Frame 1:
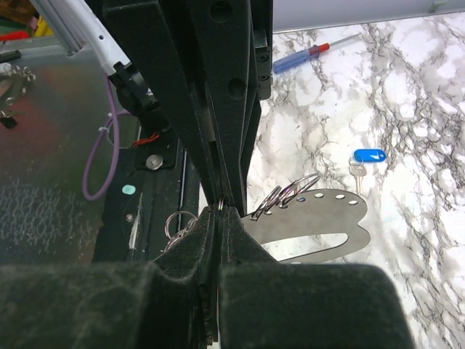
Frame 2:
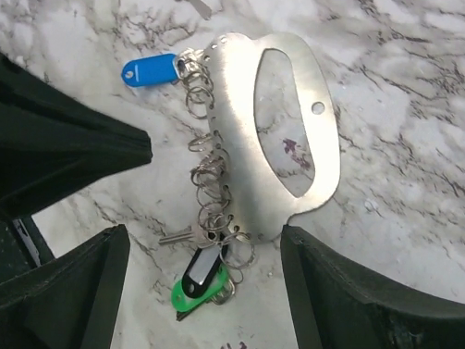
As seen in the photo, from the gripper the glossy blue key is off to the left.
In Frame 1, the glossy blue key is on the right.
